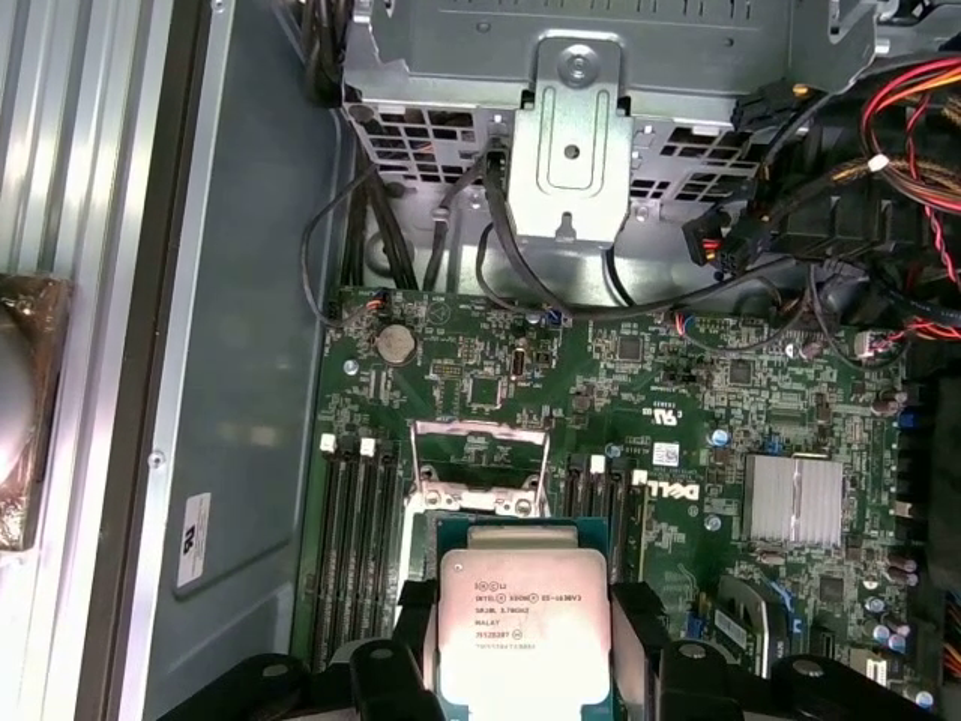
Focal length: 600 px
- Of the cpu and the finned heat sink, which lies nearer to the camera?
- In this photo, of the cpu and the finned heat sink, the one closer to the camera is the cpu.
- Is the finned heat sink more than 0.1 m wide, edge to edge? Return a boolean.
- False
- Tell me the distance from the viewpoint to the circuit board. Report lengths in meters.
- The circuit board lies at roughly 0.315 m from the camera.
